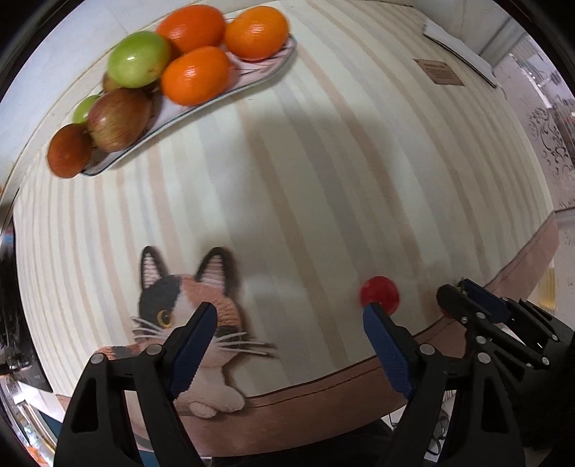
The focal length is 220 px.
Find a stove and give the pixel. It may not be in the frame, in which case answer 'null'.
null

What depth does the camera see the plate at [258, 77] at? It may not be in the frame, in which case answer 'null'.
I'd say 15.6 centimetres.

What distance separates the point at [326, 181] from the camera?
Looks like 16.4 centimetres.

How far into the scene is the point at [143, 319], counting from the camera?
Around 16.1 centimetres.

